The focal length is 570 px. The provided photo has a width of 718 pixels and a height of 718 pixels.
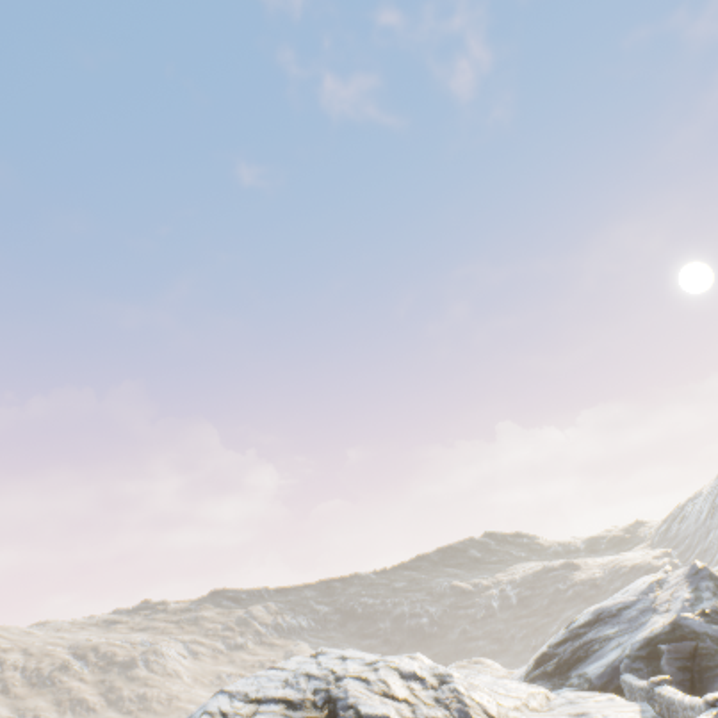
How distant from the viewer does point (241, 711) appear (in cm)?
1863

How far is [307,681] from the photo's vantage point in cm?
2081

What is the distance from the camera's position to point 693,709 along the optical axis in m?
14.4

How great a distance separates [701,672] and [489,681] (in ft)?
31.3

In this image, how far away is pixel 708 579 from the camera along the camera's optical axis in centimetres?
2838

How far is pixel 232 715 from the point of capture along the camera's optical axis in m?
18.3

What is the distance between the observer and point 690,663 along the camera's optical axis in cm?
2142

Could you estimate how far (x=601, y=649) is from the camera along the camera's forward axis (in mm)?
28463

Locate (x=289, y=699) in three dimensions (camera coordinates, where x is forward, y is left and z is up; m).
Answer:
(19.40, 2.05, -11.12)

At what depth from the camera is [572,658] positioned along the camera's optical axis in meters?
30.0

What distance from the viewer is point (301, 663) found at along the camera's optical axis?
2362 centimetres

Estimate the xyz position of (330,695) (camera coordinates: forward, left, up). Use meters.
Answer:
(19.28, 0.72, -11.03)

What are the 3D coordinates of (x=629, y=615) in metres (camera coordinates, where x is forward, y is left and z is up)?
(28.92, -14.42, -13.48)

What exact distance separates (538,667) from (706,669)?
12985 mm

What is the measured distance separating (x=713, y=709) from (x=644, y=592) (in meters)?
19.6
